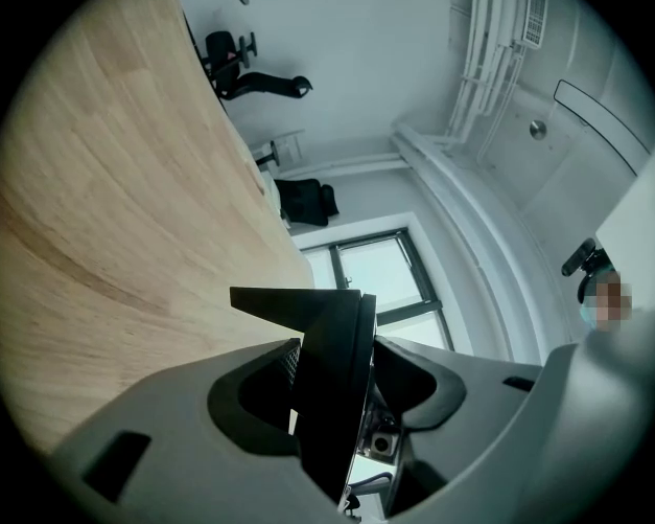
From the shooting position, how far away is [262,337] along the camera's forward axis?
297 millimetres

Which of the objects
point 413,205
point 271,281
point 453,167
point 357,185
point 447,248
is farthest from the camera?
point 357,185

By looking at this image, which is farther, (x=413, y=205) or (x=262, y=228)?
(x=413, y=205)

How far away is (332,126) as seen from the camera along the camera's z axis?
63.11 inches

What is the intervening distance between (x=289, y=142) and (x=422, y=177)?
163.3cm

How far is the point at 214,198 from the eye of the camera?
23.2cm

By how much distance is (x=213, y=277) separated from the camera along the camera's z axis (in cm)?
20.6

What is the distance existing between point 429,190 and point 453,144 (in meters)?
1.082

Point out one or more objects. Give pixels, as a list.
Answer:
- table [99, 234]
- black slab [333, 381]

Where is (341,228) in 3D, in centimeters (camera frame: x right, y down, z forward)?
(14.6, -36.2, 167.7)

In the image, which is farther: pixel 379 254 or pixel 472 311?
pixel 379 254

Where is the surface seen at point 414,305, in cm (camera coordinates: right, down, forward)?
(86.1, 44.0, 142.3)

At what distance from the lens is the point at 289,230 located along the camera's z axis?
5.527ft

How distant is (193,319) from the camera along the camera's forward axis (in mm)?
154

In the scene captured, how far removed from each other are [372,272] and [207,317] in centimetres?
169.0

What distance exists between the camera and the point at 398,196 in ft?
5.619

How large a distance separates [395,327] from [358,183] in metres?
1.758

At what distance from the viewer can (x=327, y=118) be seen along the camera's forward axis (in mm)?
1512
